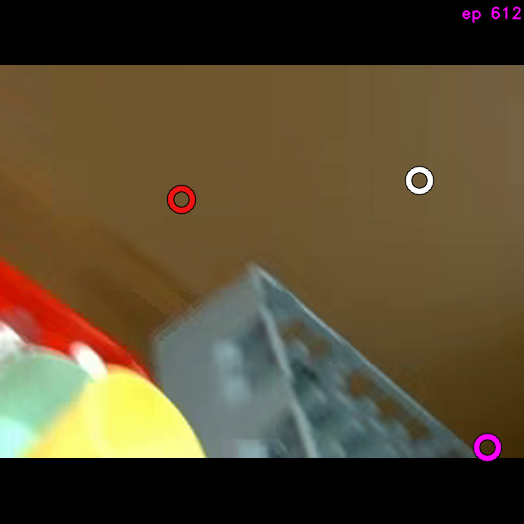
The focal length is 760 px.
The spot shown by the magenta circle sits 1002 millimetres from the camera.
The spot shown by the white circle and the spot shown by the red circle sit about 229 millimetres from each other.
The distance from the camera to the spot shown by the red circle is 684 millimetres.
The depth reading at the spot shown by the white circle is 727 millimetres.
